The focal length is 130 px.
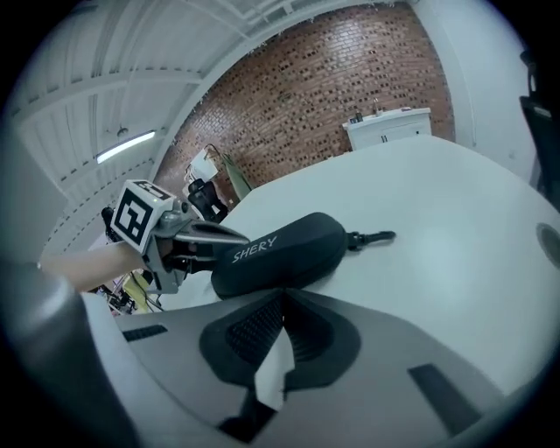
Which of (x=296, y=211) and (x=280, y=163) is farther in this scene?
(x=280, y=163)

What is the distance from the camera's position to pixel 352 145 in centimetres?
151.2

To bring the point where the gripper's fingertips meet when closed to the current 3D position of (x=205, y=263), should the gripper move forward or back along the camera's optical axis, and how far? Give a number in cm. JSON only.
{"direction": "forward", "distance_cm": 8.4}

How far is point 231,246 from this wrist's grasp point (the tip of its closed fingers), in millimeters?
89

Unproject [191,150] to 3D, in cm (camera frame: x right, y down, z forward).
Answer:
(-190.9, -157.8, 224.9)

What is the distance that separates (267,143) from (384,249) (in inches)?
86.68

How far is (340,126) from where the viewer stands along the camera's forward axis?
1.44 m

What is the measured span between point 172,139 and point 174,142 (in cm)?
7.6

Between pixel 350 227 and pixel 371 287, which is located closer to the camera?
pixel 371 287

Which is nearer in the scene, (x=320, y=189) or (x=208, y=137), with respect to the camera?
(x=320, y=189)

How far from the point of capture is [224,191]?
8.755 ft

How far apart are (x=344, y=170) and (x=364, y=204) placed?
0.617ft

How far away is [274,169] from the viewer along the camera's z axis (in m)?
2.13

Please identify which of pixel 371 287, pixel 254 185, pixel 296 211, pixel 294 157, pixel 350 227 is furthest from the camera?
pixel 254 185

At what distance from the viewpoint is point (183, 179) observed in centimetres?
286.9

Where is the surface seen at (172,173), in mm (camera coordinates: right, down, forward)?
(-2916, -1374, 2823)

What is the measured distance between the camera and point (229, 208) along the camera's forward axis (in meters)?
2.86

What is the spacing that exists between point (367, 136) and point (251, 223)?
156.5cm

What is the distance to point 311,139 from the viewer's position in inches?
65.79

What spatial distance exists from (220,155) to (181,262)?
85.80 inches

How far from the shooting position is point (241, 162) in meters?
2.19

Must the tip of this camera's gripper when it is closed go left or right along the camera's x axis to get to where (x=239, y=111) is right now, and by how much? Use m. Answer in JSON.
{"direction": "left", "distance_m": 0.647}

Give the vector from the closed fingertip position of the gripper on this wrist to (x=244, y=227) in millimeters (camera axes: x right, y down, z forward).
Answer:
(-97, -47, 253)

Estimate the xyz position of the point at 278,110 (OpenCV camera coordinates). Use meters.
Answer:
(-0.047, -1.590, 1.506)

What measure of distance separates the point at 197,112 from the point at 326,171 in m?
2.81

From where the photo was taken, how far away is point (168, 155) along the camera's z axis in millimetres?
2460

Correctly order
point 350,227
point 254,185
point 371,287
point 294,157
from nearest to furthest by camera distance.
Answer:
point 371,287
point 350,227
point 294,157
point 254,185
